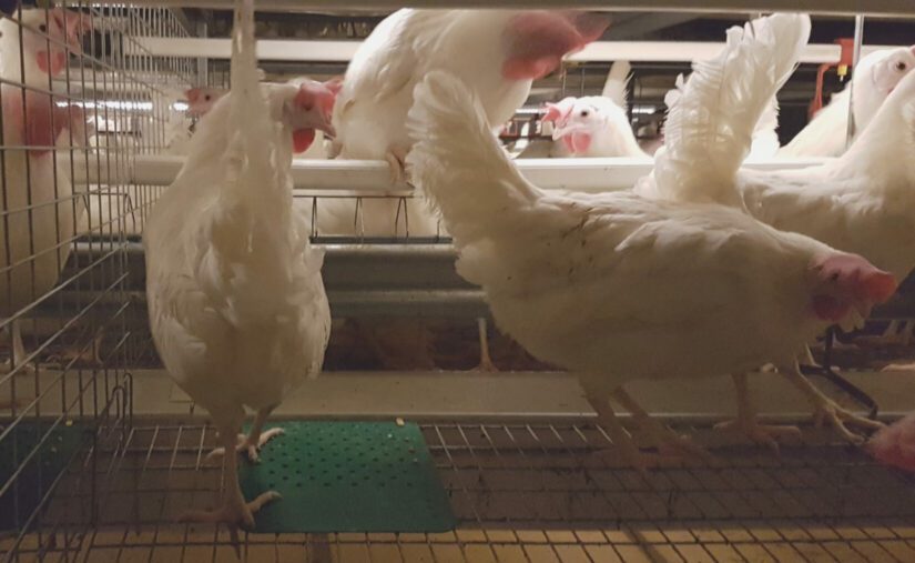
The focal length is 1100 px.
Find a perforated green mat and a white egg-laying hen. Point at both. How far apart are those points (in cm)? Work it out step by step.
Perforated green mat: pixel (347, 480), depth ≈ 92.8 cm
White egg-laying hen: pixel (637, 248), depth ≈ 90.5 cm
Gap in the image plane ≈ 31.0 cm
Depth gap = 92.8 - 90.5 = 2.3 cm
Straight-line distance = √(gap in the image plane² + depth gap²) = √(31.0² + 2.3²) = 31.1 cm
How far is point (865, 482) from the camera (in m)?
0.953
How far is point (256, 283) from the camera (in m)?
0.812
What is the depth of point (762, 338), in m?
0.911
